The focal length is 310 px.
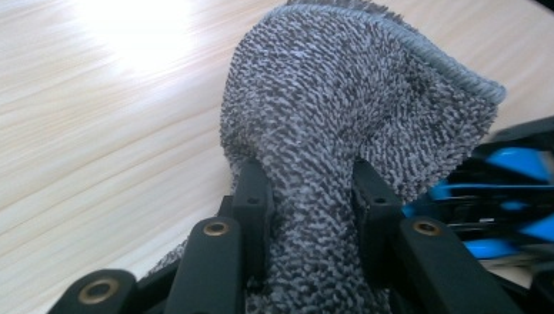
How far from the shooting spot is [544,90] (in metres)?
0.256

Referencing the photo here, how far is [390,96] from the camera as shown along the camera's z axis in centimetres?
10.6

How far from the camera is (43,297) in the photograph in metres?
0.127

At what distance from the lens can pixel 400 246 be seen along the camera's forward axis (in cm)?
6.6

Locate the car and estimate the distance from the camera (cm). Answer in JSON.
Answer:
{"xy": [514, 196], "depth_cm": 15.1}

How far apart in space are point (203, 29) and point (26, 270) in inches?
7.12

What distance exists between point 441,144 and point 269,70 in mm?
68

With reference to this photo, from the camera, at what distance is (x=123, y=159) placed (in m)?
0.165

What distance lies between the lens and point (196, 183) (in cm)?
16.4

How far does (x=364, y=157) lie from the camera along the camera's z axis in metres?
0.109

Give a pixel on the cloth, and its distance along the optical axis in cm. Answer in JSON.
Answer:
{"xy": [357, 102], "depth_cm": 9.4}

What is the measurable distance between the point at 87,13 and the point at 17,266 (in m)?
0.173

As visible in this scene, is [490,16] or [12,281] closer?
[12,281]

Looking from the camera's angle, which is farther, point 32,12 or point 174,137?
point 32,12

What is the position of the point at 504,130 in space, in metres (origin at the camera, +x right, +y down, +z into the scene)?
(0.137, -0.016, 0.186)

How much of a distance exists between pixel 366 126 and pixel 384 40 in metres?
0.028

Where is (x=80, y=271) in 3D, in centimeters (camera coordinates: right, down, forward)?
(-8.7, 5.1, 13.4)

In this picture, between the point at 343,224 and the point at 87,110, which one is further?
the point at 87,110

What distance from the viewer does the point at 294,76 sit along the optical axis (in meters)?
0.092
